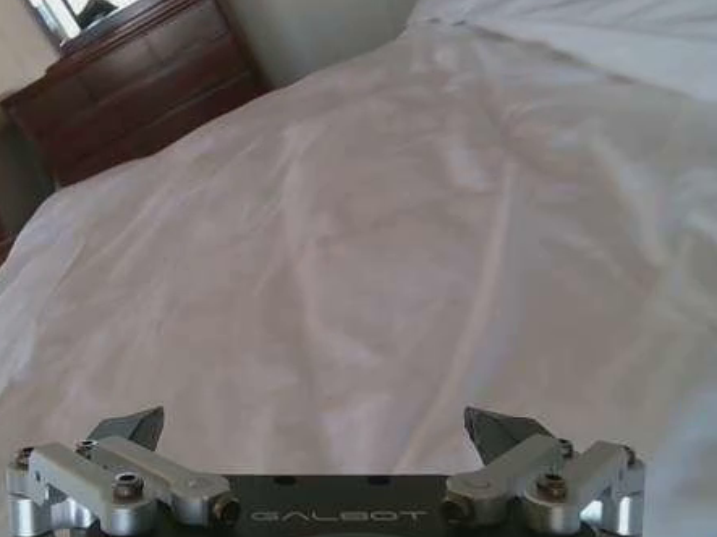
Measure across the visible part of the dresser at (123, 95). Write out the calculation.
True size ≈ 109.1 cm
Opposite edges: (35, 144), (241, 31)
Size in pixels = √((241 − 35)² + (144 − 31)²) = 235 px
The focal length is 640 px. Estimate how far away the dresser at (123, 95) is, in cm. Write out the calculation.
Distance = focal length × true size ÷ size in pixels = 640 × 109.1 ÷ 235 = 297.1 cm
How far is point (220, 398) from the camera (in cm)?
54.5
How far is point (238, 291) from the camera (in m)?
0.681
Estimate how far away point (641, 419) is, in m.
0.332
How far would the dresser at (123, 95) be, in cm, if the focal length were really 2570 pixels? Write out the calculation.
Distance = focal length × true size ÷ size in pixels = 2570 × 109.1 ÷ 235 = 1193.1 cm
